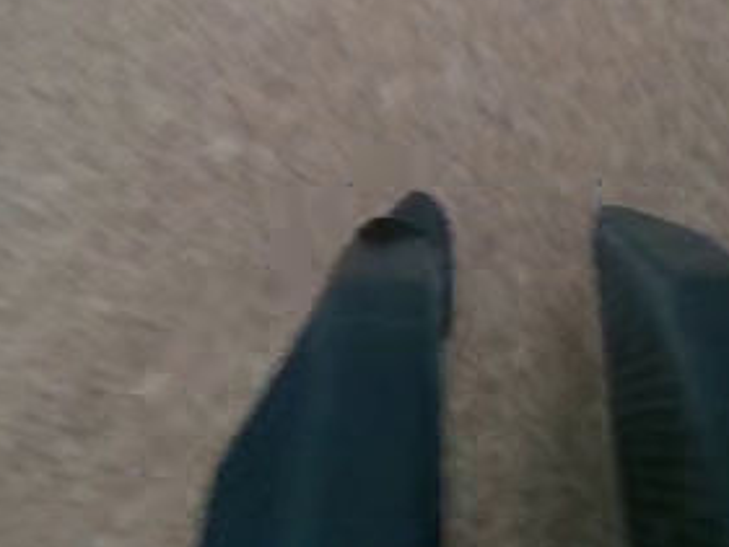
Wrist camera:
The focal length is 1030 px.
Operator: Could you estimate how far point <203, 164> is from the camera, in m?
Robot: Estimated at 0.143m.
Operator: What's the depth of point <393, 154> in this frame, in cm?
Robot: Somewhere near 13.9cm.
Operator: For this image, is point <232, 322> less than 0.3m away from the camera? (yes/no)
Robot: Yes
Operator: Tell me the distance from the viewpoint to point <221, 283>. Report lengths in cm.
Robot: Roughly 13.1cm from the viewpoint.
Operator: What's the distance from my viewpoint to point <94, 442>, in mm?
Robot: 122mm, roughly.
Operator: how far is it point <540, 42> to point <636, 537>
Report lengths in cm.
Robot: Straight line: 7.6cm.
